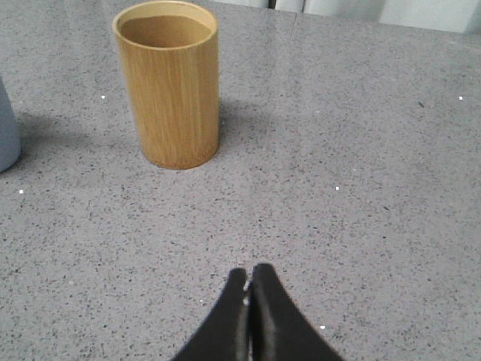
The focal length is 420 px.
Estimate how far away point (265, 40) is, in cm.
57.5
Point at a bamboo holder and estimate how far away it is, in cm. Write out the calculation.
Position in the image: (165, 38)
Endpoints: (127, 85), (217, 83)
Span in the image = √((217 - 127)² + (85 - 83)²) = 90 px
Actual span ≈ 7.5 cm
Distance from the camera = focal length · actual span / span in the image = 420 · 7.5 / 90 = 35.0 cm
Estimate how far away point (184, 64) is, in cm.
32.3
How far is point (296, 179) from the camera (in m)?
0.407
